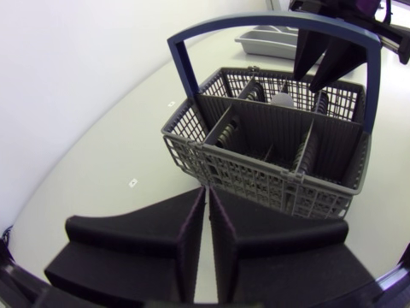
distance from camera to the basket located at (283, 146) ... 9.2 inches
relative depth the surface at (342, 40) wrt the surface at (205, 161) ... -4.3 inches
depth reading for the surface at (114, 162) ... 16.6 inches
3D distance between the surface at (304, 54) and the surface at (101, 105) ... 25.6 inches
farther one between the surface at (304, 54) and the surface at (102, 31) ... the surface at (102, 31)
